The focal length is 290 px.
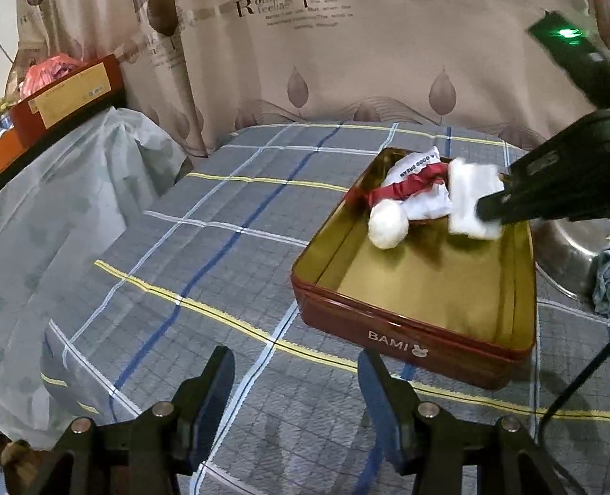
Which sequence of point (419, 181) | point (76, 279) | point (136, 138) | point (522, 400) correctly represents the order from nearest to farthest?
1. point (522, 400)
2. point (419, 181)
3. point (76, 279)
4. point (136, 138)

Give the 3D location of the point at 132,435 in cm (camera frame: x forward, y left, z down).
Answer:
(5.6, 4.6, 4.9)

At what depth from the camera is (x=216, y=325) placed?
9.30 inches

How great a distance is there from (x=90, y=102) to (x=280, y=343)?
33.62 inches

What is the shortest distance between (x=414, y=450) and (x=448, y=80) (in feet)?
1.777

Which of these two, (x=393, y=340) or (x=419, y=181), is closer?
(x=393, y=340)

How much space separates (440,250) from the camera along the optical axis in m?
0.265

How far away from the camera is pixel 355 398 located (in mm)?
175

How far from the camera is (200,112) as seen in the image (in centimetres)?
55.8

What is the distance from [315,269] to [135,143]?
781mm

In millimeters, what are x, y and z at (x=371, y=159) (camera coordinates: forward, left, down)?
(419, -101, -134)

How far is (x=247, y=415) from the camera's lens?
0.173m

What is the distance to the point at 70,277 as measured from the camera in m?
0.603

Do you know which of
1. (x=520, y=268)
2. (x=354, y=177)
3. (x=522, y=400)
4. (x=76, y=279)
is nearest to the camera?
(x=522, y=400)

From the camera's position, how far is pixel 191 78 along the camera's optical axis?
49.6 cm

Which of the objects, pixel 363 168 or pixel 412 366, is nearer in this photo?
pixel 412 366

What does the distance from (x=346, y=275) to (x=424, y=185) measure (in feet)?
0.405

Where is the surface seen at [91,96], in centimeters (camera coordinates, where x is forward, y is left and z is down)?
(58.1, 59.6, -45.2)

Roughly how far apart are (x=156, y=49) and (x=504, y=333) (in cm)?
74.2

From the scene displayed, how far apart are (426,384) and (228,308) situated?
17.5 cm

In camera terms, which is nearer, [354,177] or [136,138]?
[354,177]

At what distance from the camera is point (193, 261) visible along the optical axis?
30.3 cm

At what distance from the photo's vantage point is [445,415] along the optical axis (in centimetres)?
6.7
